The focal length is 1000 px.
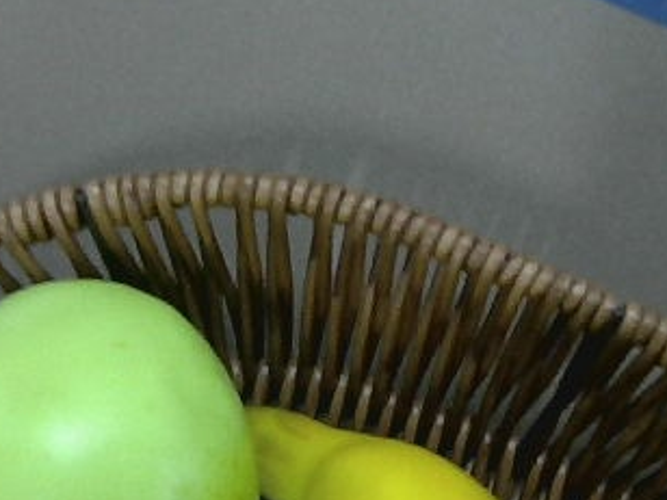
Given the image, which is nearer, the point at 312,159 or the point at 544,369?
the point at 544,369

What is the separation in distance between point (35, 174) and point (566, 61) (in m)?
0.125

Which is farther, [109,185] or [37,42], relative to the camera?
[37,42]

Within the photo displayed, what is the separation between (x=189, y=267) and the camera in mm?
204

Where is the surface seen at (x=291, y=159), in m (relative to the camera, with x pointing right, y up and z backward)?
(-0.010, 0.021, -0.232)

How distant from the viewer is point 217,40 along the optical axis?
235 millimetres

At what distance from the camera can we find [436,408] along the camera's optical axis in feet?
0.694

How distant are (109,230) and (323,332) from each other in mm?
49

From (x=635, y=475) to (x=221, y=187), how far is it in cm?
10.4

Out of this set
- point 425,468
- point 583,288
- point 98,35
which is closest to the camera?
point 425,468

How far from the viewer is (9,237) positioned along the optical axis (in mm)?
194

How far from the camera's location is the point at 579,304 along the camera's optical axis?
7.09 inches

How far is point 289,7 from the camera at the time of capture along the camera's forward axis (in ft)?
0.769

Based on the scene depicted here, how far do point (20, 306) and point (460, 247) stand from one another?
3.06 inches

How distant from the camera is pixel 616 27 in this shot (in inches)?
8.98

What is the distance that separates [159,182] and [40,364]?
43 millimetres

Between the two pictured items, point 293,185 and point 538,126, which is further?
point 538,126

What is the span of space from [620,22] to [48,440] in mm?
154

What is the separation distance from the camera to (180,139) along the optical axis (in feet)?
0.768

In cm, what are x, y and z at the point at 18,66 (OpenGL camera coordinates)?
(-7.2, 4.2, -23.8)

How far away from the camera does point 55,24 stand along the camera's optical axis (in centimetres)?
23.8

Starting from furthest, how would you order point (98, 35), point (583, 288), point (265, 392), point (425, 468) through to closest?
1. point (98, 35)
2. point (265, 392)
3. point (583, 288)
4. point (425, 468)

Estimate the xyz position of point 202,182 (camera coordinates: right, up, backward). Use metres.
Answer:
(-0.024, 0.013, -0.190)
